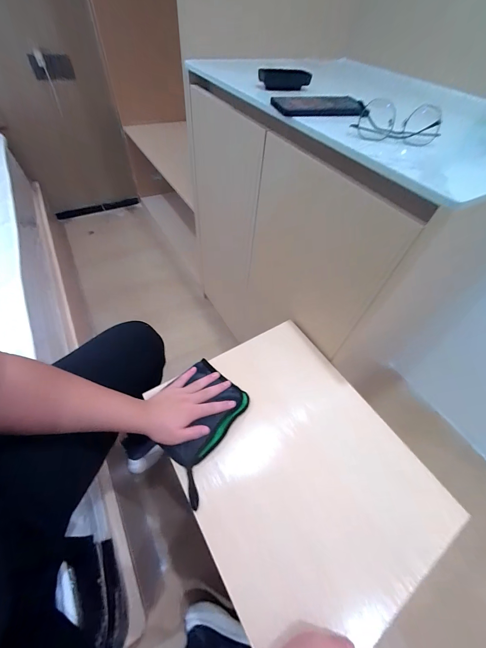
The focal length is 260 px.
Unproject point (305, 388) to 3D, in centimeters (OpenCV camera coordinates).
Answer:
(14.5, 14.9, 60.0)

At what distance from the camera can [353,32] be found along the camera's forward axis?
679 mm

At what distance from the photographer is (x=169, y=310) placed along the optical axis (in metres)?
1.386

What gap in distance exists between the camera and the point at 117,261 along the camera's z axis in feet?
5.023

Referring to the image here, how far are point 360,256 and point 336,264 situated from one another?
0.348 feet

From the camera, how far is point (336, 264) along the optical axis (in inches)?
42.82

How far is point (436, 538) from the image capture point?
41.5 centimetres

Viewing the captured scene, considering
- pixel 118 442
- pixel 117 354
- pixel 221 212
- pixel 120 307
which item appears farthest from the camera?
pixel 120 307

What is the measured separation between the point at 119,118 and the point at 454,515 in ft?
6.061

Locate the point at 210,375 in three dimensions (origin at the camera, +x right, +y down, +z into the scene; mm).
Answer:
(-70, 112, 565)

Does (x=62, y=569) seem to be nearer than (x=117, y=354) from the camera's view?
Yes

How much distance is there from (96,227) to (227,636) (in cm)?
186.5

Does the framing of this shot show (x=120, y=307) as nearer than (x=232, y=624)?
No

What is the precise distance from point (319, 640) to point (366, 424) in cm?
32.3

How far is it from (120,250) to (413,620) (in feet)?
6.988

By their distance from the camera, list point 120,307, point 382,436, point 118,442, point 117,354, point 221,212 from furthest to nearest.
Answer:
point 120,307, point 221,212, point 118,442, point 117,354, point 382,436

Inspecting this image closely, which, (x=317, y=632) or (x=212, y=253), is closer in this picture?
(x=317, y=632)

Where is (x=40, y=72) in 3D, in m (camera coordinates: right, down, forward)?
(-0.868, -1.080, 1.114)

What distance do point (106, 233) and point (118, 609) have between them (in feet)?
5.448

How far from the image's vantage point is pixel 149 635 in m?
0.667

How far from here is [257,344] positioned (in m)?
0.640

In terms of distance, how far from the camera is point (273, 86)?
0.538 metres

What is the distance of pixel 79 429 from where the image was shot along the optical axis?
40.3 cm
